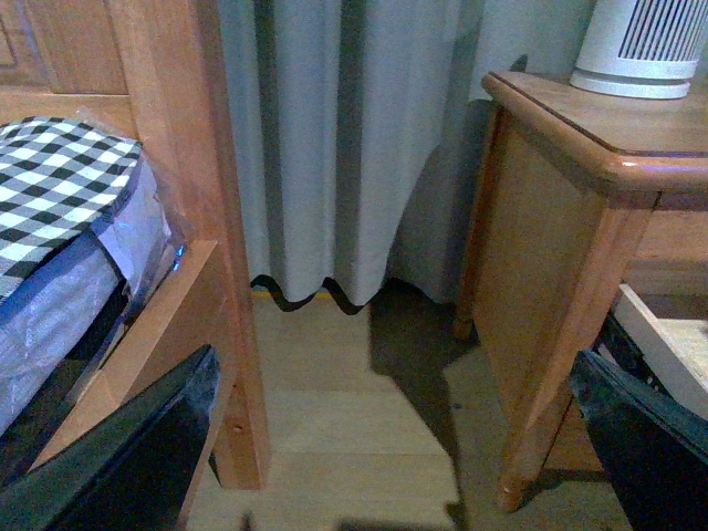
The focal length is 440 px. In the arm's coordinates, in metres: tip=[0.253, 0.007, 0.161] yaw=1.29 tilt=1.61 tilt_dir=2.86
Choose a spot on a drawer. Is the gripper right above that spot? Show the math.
Drawer: pixel (672, 353)
Going straight down, the gripper lands: below the image
Offset right in the image ≈ 0.228 m
Offset up in the image ≈ 0.172 m
Image right, in the arm's axes = (cos(yaw), sin(yaw)) = (cos(1.29), sin(1.29)) = (0.277, 0.961)
Image up, in the arm's axes = (-sin(yaw), cos(yaw)) = (-0.961, 0.277)
Move = offset right · image right + offset up · image up = 0.228 · (0.277, 0.961) + 0.172 · (-0.961, 0.277) = (-0.102, 0.267) m
Goal = tip + move = (0.253, 0.007) + (-0.102, 0.267) = (0.151, 0.274) m
Length of the move = √((-0.102)² + 0.267²) = 0.286 m
Lined up (within 0.02 m)? 0.286 ≥ 0.02, so no
